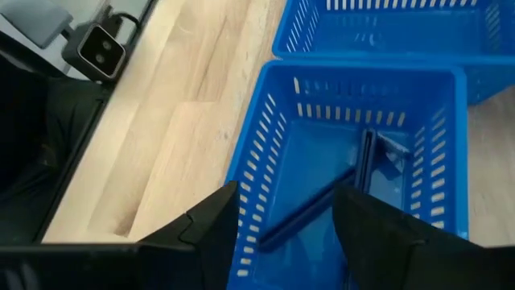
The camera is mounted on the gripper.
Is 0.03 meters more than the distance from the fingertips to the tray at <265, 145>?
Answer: no
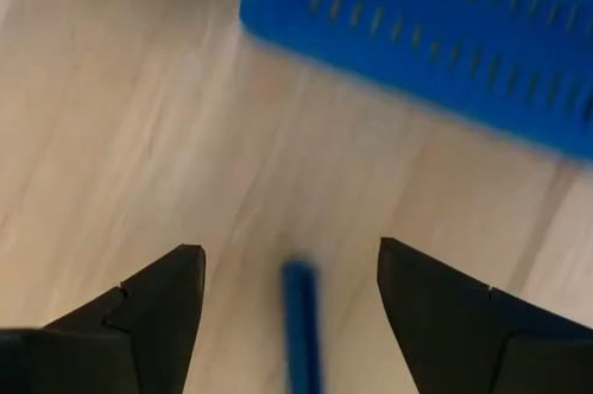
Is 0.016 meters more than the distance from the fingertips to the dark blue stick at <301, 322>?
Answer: no
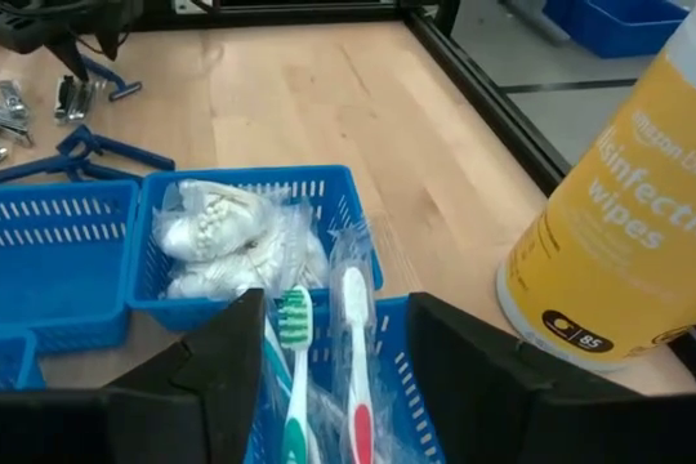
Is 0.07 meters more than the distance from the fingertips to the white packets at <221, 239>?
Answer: no
